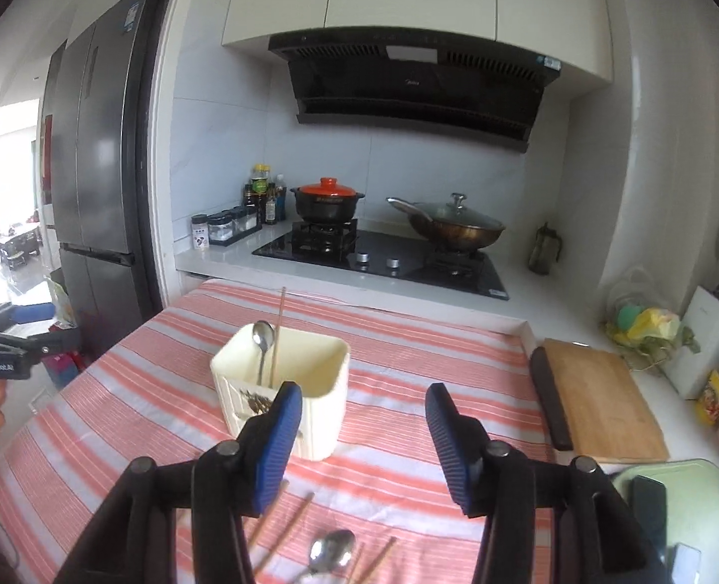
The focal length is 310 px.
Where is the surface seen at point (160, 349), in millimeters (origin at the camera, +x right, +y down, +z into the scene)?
(-410, 113, 532)

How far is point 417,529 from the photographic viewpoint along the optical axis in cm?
28.3

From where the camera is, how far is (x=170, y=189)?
77.8 centimetres

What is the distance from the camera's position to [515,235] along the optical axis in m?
1.14

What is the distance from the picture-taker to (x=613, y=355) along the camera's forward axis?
0.52 meters

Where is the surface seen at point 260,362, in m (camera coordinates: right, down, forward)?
(-0.145, 0.102, 0.426)

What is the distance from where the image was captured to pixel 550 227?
1049 mm

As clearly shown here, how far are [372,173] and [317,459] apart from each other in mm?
1095

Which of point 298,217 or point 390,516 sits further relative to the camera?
point 298,217

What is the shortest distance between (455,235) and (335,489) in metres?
0.71

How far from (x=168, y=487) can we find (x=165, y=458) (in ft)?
1.26

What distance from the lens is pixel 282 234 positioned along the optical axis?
111.4cm

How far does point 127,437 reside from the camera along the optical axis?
331 millimetres

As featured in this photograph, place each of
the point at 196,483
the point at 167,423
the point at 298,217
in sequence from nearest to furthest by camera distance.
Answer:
the point at 196,483 < the point at 167,423 < the point at 298,217

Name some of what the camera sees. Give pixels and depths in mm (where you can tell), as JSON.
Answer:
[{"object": "cream utensil holder", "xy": [323, 418], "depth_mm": 337}, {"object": "metal spoon", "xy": [263, 341], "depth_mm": 434}, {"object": "green tray", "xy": [689, 512]}, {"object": "wooden cutting board", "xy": [603, 401], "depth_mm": 384}]

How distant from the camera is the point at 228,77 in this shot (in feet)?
2.77

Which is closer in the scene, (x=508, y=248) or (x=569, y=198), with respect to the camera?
(x=569, y=198)

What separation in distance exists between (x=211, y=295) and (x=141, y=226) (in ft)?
1.17
